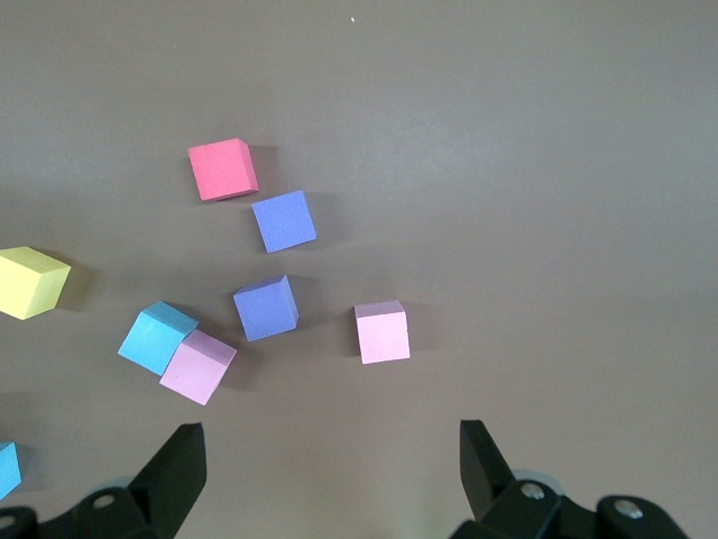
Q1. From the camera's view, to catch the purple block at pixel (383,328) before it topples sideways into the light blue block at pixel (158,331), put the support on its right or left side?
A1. Left.

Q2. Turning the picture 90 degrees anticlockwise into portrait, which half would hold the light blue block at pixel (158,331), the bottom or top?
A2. Bottom.

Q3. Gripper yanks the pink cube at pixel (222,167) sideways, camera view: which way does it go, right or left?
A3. Right.

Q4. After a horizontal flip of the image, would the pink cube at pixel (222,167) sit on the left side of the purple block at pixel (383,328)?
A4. No.

